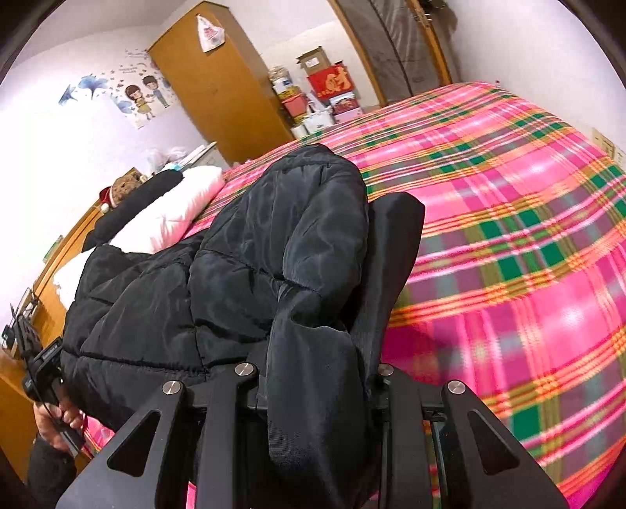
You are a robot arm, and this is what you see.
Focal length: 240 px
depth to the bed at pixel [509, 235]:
10.3 inches.
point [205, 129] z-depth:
78.8 inches.
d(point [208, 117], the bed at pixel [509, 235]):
99.6 inches.
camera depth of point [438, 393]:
2.4 inches.
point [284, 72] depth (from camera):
74.8 inches.
